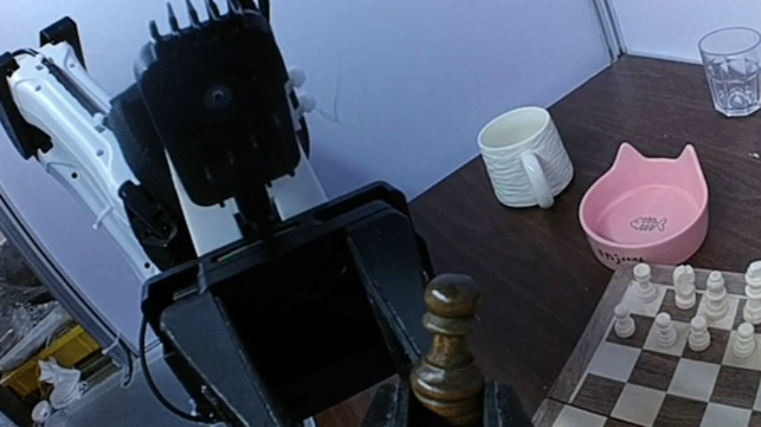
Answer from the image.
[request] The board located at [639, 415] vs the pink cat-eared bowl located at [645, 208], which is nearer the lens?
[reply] the board
